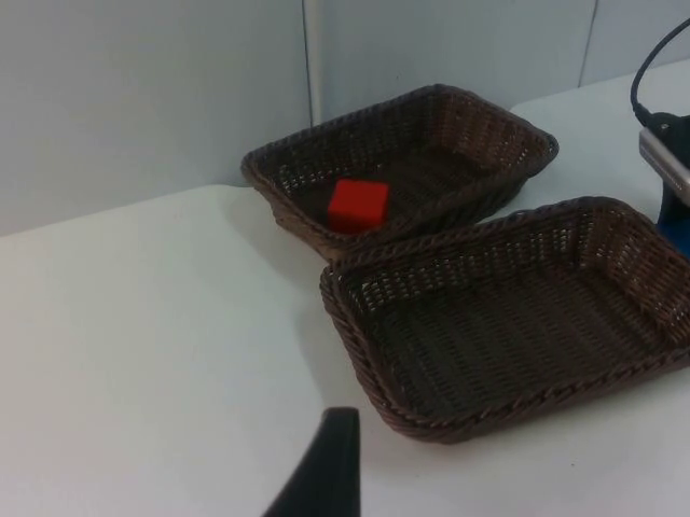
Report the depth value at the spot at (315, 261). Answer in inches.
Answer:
Depth: 25.7 inches.
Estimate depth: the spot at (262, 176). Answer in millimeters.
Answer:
Looks like 640 millimeters.
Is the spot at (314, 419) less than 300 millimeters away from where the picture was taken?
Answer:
no
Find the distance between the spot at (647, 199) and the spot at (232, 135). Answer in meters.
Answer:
0.456 meters
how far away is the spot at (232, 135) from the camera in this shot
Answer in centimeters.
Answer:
The depth is 73.4 centimeters.
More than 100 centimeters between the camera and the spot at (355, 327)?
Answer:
no
